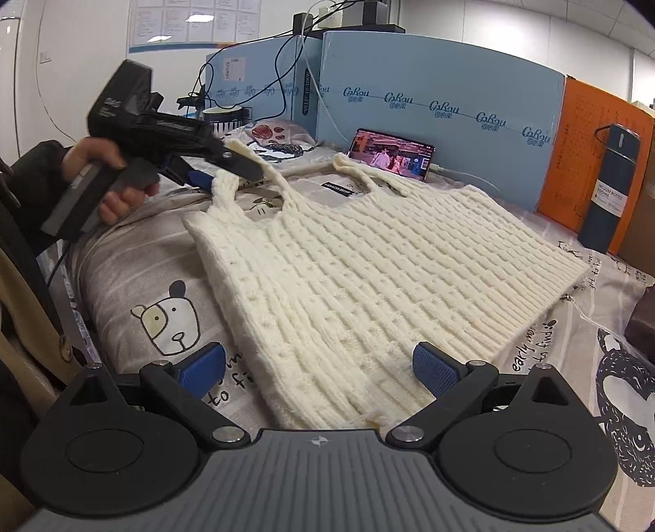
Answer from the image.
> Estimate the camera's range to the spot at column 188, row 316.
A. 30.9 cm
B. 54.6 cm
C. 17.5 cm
C. 17.5 cm
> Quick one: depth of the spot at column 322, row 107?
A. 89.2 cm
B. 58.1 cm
B. 58.1 cm
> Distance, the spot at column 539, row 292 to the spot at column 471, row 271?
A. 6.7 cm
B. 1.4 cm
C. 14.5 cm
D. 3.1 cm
A. 6.7 cm
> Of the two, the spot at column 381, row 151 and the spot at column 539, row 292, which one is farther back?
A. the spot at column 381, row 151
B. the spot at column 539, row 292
A. the spot at column 381, row 151
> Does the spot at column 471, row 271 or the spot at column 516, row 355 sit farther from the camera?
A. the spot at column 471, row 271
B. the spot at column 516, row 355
A. the spot at column 471, row 271
